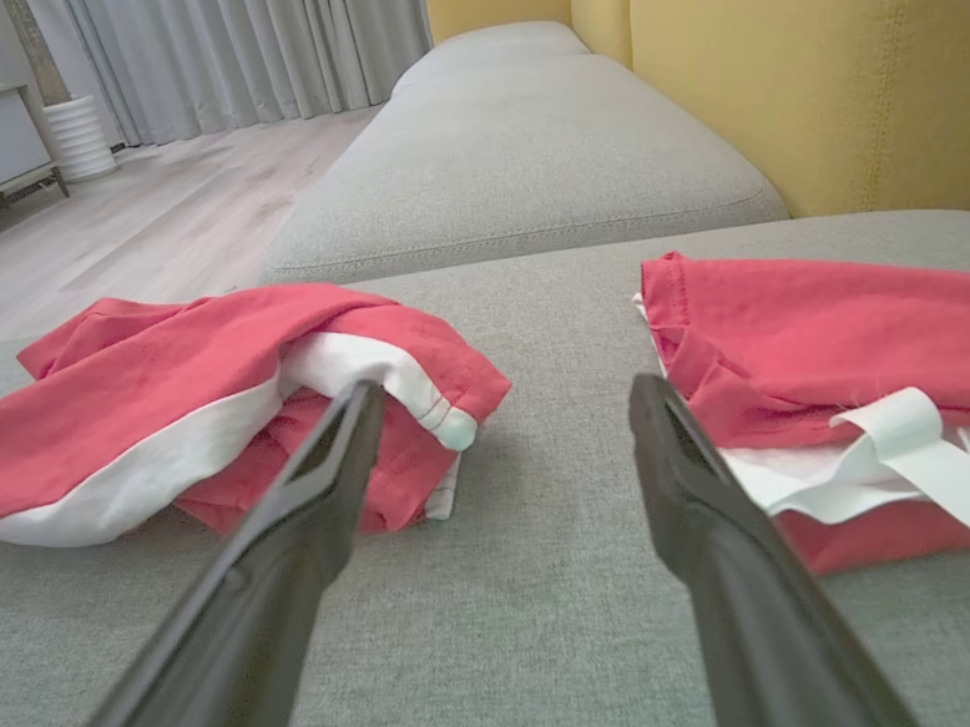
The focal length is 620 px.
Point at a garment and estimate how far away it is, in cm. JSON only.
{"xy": [166, 412], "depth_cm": 21.6}
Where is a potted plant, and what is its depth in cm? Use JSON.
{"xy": [82, 152], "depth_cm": 288.7}
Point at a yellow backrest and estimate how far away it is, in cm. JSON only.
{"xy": [930, 19], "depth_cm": 46.3}
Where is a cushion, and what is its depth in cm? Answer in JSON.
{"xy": [521, 158], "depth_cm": 68.9}
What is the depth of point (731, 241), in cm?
41.3
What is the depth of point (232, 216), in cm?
200.9
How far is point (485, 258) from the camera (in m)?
0.602
